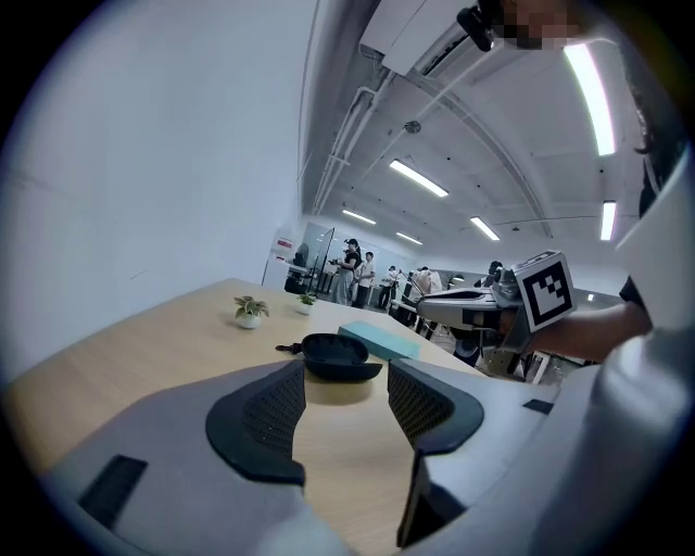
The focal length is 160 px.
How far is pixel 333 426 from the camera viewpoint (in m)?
0.182

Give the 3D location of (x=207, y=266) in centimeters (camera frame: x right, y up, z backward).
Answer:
(-62.9, 5.1, -60.7)

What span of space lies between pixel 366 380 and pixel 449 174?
4324 mm

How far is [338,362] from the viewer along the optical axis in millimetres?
367

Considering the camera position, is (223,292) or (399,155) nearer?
(223,292)

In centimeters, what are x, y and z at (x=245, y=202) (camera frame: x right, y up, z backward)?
(-60.3, 44.8, -83.1)

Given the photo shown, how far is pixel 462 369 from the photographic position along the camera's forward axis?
1.501 feet

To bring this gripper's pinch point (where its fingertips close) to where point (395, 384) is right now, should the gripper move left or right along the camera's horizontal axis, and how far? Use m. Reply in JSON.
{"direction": "right", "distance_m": 0.020}

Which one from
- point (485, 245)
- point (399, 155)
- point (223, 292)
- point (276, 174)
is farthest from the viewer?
point (485, 245)

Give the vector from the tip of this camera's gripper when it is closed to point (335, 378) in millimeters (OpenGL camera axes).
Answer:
(-32, -136, -170)

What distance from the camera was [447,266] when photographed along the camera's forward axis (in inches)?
188.83

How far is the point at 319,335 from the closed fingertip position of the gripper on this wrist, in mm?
294

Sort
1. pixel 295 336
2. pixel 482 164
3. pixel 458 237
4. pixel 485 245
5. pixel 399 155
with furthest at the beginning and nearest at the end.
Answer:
1. pixel 458 237
2. pixel 485 245
3. pixel 399 155
4. pixel 482 164
5. pixel 295 336

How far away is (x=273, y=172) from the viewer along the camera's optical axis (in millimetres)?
1116

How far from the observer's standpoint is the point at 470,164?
95.43 inches

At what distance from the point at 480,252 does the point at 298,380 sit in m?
6.075

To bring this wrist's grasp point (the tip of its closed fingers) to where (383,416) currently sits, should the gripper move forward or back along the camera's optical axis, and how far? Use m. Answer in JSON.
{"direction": "forward", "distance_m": 0.109}

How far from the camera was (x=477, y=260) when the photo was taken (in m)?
4.359

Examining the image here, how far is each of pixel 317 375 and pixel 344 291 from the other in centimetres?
305.5

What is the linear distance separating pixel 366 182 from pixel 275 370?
5188mm

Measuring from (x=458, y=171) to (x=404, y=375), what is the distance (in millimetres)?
4264

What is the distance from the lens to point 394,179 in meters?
3.872

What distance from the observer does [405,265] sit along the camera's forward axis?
16.726 feet

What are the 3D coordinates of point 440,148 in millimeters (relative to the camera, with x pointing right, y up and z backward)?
(1757, 2468, -2386)

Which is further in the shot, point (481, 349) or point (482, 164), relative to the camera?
point (482, 164)

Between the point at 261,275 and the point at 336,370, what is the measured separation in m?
1.922

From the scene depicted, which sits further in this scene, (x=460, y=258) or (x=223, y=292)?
(x=460, y=258)
